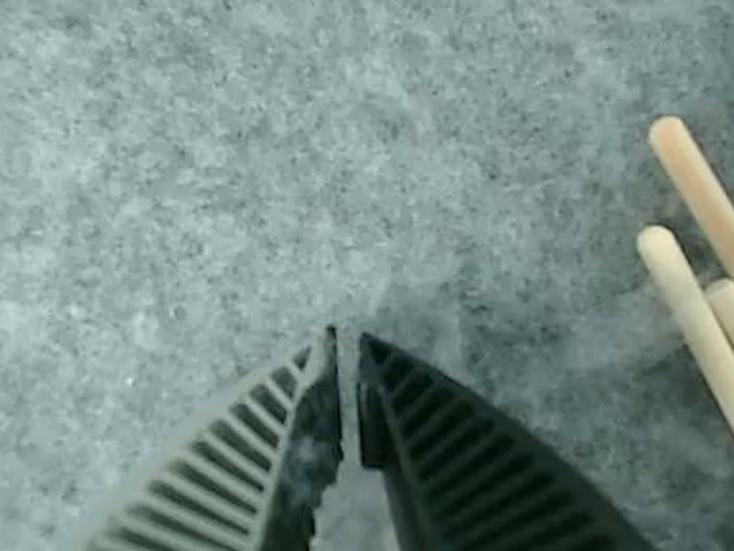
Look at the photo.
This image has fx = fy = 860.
> How far from the camera would you say the point at (643, 225) is, in inches? Number only.
5.3
> Compute the norm of the vector from the point at (199, 195) to the point at (233, 433). Give it in inches. Number only.
1.7
> Find the real distance, not the image one, between the point at (75, 216) and the point at (437, 16). Give it in inches. Number only.
2.5
